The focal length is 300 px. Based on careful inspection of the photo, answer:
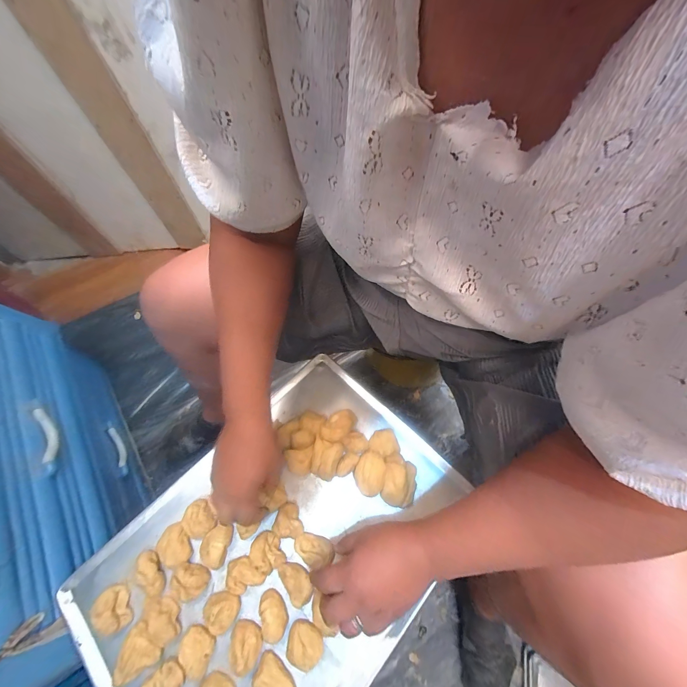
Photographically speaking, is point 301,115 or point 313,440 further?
point 313,440

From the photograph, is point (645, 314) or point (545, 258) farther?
point (545, 258)

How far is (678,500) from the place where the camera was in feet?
0.512

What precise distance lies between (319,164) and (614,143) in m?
0.177

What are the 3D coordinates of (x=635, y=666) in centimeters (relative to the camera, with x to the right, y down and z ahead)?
(21.1, 23.4, 21.3)

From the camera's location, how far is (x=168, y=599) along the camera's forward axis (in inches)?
14.27

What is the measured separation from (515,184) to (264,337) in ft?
0.896

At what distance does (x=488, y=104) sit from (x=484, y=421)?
317 mm

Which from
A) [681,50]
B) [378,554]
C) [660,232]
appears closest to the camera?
[681,50]

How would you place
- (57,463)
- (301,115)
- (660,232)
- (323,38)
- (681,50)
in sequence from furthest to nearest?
1. (57,463)
2. (301,115)
3. (323,38)
4. (660,232)
5. (681,50)

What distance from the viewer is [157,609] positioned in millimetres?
347

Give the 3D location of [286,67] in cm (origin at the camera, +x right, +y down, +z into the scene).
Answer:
(-3.4, -16.5, 17.6)

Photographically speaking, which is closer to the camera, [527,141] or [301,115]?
[527,141]

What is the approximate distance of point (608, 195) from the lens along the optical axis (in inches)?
5.02

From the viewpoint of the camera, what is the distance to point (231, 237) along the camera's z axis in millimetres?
307

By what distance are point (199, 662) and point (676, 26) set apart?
56.8 cm

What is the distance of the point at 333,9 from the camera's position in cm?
14.5

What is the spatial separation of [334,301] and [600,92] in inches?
12.82

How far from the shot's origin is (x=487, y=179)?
0.481 ft

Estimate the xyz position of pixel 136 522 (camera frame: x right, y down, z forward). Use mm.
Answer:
(-277, 240, 396)

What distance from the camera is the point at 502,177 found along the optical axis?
0.458ft

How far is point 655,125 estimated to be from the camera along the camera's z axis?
10.3cm

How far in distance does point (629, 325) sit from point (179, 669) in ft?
1.701
